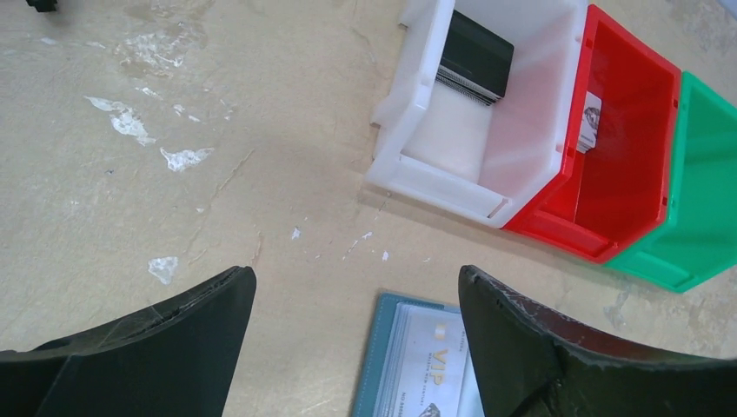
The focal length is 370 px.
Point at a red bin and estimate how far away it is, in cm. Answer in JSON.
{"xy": [597, 208], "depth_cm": 34.9}
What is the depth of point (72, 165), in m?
0.215
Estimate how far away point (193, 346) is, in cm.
9.6
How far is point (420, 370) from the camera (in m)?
0.279
